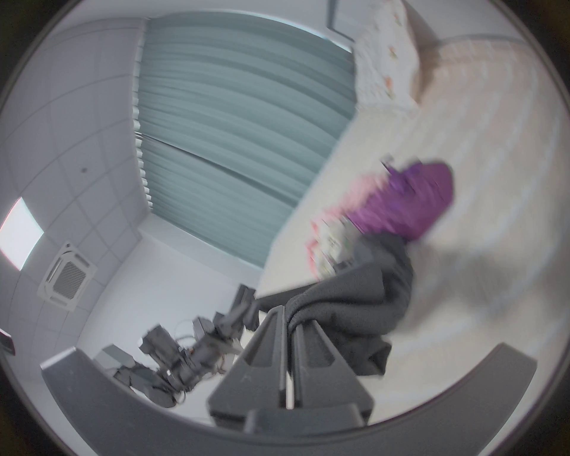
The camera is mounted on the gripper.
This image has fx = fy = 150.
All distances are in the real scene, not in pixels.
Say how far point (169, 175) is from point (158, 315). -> 240.1 cm
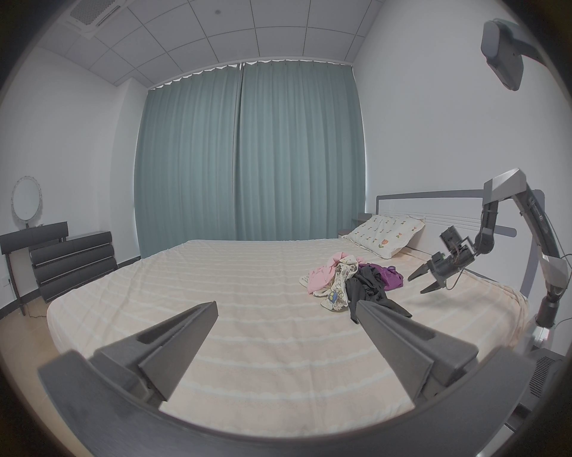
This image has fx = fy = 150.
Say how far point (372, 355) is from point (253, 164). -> 191.7 cm
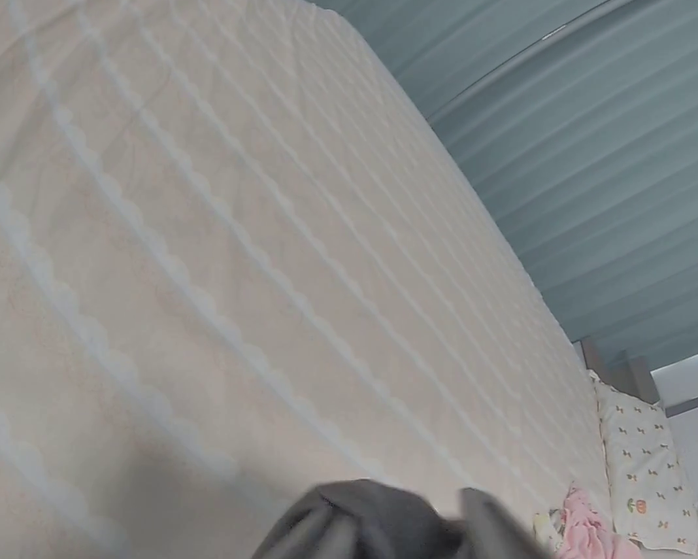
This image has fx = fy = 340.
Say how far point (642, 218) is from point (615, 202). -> 14.1 cm
